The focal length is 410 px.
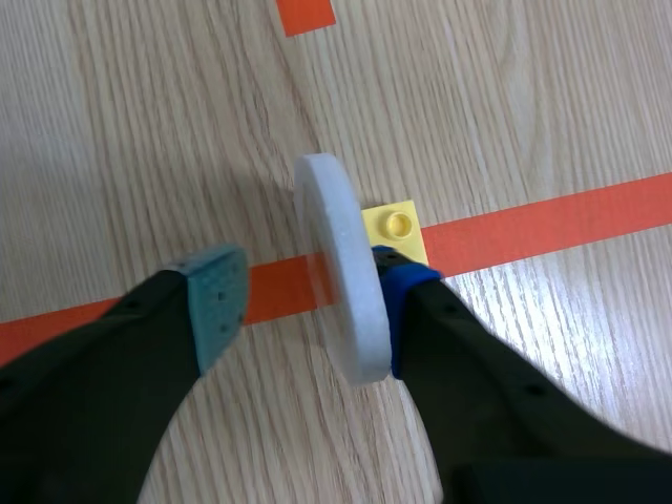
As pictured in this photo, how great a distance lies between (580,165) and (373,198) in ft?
0.28

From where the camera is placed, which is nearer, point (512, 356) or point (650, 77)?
point (512, 356)

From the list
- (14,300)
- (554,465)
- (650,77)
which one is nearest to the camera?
(554,465)

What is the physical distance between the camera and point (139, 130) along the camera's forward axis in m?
0.15

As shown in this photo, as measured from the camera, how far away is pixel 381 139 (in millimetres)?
158

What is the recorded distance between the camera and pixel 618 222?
6.51 inches

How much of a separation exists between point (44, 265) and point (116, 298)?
2.8 centimetres

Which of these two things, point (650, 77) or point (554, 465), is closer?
point (554, 465)

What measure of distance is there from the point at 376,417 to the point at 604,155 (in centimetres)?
13.9

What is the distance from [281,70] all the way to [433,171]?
7.0cm

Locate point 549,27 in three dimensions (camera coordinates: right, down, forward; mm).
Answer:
(85, -92, 167)

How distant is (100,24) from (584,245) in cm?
20.5

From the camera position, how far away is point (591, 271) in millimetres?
164

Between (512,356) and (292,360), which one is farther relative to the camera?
(292,360)

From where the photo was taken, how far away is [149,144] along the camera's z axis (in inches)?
5.92

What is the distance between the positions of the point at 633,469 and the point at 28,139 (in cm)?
18.9

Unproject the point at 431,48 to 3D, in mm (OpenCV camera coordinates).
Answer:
(35, -80, 162)

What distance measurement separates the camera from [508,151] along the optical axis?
16.3cm

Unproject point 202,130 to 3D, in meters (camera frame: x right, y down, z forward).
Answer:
(-0.052, -0.045, 0.152)

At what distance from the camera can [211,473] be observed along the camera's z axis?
148 millimetres

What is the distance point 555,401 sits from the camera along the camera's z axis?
0.176 feet

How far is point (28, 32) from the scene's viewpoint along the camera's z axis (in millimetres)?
149

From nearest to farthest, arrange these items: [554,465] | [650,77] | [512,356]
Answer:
1. [554,465]
2. [512,356]
3. [650,77]
